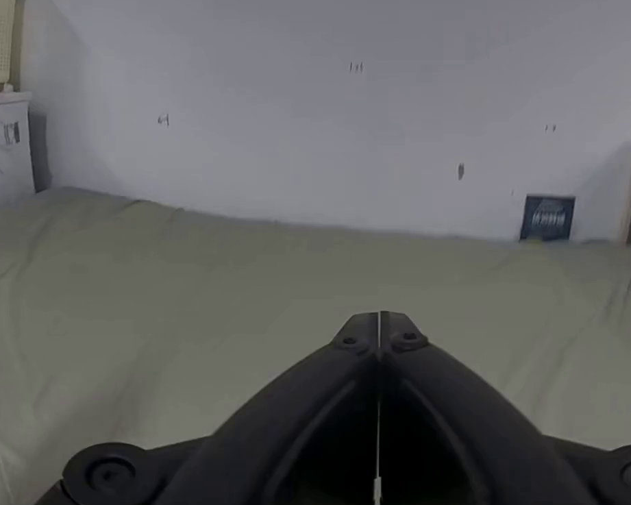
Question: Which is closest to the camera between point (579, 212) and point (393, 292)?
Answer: point (393, 292)

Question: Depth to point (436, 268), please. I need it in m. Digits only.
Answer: 0.902

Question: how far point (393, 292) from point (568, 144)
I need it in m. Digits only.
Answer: 0.753

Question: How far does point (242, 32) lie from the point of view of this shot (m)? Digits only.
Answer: 1.056

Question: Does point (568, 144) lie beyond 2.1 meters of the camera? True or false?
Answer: false

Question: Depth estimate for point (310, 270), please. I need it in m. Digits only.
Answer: 0.897

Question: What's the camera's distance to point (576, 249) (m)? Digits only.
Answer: 0.970

